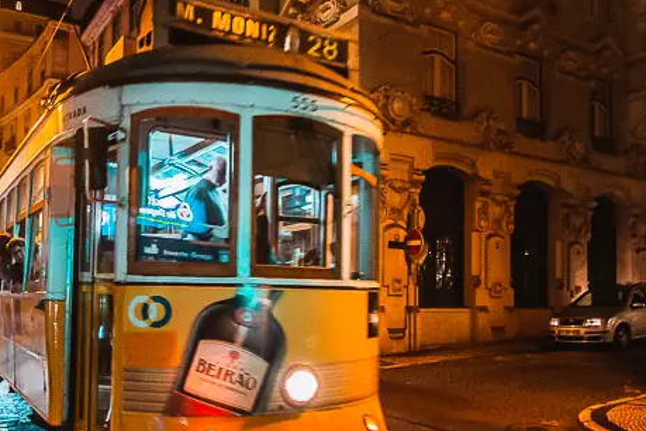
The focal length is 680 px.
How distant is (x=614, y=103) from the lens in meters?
24.3

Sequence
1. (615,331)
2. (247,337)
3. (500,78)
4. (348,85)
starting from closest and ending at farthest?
1. (247,337)
2. (348,85)
3. (615,331)
4. (500,78)

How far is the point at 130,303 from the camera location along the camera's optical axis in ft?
14.7

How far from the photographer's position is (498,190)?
20351 millimetres

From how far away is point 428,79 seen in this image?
19.6 m

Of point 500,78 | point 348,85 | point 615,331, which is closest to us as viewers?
point 348,85

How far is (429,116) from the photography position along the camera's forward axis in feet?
63.0

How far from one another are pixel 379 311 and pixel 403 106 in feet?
44.4

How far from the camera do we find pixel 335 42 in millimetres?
6380

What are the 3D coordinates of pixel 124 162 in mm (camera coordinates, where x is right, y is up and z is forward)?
(-1351, 350, 4707)

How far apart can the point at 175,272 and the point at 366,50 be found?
14531 millimetres

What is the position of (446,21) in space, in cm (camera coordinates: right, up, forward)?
(352, 544, 1982)

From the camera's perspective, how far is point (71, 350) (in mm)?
5117

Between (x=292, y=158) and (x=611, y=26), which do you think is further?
(x=611, y=26)

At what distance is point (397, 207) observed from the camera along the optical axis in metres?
17.8

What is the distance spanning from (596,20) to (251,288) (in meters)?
22.8

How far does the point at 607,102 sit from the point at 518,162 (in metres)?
5.60

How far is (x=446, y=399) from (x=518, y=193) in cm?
1133

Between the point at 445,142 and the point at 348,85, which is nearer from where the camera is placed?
the point at 348,85

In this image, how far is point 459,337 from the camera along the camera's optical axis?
19.3 meters

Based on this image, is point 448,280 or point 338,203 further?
point 448,280

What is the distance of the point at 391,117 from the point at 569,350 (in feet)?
25.2

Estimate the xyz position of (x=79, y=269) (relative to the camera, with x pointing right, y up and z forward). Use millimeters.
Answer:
(-1818, -413, 5102)
